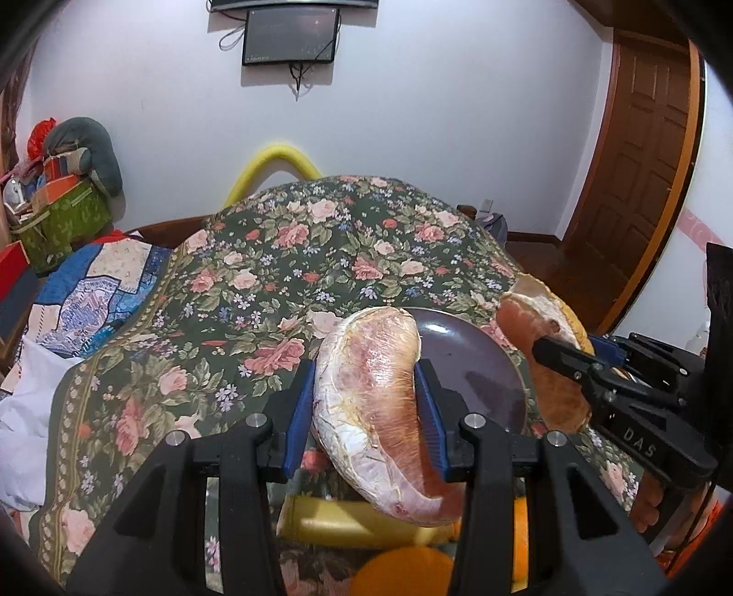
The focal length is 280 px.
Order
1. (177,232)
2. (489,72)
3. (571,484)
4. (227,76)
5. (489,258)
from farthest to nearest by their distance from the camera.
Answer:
(489,72), (227,76), (177,232), (489,258), (571,484)

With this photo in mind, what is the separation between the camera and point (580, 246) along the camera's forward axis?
5.610 feet

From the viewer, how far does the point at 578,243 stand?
5.668 ft

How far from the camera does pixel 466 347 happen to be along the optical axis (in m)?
0.271

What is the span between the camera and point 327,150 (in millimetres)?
1228

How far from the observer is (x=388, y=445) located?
0.091 metres

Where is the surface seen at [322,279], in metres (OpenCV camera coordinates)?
(-0.064, -0.023, 0.401)

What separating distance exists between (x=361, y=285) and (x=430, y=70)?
4.254 ft

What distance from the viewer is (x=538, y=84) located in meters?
1.108

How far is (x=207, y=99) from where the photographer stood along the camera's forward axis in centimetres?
89.0

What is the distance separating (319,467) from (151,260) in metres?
0.778

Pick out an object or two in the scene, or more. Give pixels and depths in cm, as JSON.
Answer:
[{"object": "floral green bedspread", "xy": [274, 256], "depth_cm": 44.2}, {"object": "round dark purple plate", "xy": [476, 366], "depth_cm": 25.6}]

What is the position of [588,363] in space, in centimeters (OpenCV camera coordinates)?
(12.4, 3.8, 12.0)

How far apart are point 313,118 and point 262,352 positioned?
1.220 m

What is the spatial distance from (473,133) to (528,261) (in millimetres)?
980

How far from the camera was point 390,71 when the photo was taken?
1015 millimetres

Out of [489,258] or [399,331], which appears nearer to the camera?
[399,331]

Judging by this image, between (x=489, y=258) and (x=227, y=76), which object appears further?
(x=227, y=76)
